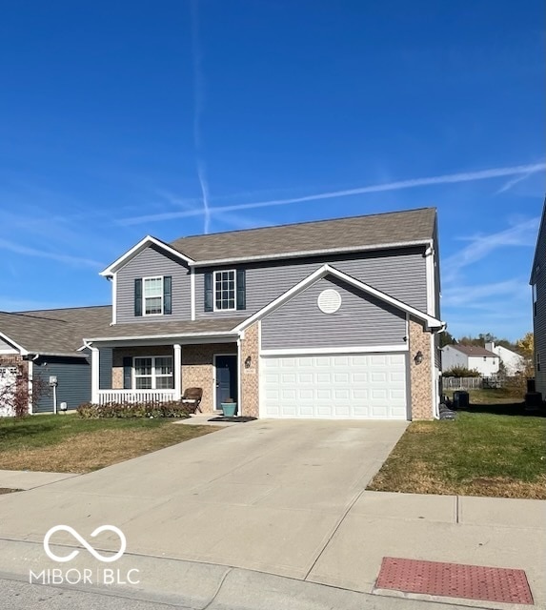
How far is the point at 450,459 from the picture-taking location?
35.4ft

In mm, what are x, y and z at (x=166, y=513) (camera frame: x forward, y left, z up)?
(7770, 1410, -2751)

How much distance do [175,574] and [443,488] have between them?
450 centimetres

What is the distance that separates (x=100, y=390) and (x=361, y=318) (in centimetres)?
1079

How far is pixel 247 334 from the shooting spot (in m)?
19.8

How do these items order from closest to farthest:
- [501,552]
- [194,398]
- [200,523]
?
[501,552], [200,523], [194,398]

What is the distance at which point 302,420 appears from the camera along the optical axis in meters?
18.4

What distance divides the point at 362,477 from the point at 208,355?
13.5 meters

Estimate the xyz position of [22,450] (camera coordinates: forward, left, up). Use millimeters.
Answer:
(13625, 5807, -3367)

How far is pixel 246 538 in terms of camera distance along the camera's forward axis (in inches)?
259

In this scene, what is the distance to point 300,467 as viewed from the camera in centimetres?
1068

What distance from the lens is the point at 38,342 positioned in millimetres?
25359

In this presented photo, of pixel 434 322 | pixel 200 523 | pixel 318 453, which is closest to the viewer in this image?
pixel 200 523

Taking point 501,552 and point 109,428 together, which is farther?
point 109,428

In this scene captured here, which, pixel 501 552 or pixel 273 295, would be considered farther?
pixel 273 295

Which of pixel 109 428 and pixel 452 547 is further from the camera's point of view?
pixel 109 428

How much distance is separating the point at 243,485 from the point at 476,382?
1774 inches

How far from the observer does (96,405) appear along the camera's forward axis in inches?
854

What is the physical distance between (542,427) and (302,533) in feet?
38.3

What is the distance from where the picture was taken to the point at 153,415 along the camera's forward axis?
20625 millimetres

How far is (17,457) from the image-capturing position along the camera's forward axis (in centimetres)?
1273

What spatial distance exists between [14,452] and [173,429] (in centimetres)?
469

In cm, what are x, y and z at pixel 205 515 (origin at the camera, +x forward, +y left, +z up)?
(761, 88, -272)
